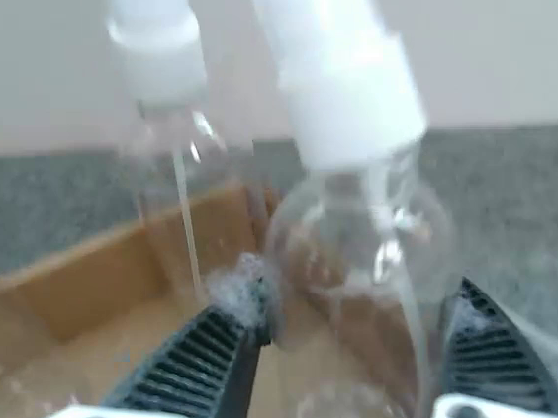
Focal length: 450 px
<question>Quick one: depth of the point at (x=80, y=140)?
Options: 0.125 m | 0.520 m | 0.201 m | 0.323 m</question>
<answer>0.323 m</answer>
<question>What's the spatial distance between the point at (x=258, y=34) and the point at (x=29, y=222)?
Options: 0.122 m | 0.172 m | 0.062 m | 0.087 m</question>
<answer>0.172 m</answer>
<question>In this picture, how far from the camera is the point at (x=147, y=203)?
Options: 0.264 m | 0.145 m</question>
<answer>0.145 m</answer>
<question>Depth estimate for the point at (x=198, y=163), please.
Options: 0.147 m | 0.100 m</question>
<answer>0.147 m</answer>
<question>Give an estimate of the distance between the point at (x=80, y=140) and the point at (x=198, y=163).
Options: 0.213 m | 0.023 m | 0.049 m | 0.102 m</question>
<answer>0.213 m</answer>
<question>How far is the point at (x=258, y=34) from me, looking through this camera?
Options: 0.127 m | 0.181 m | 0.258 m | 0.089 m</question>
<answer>0.258 m</answer>
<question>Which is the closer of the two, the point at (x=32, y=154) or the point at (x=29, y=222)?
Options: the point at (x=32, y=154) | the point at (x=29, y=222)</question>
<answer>the point at (x=29, y=222)</answer>
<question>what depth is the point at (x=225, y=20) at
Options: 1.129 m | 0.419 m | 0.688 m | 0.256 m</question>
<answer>0.256 m</answer>
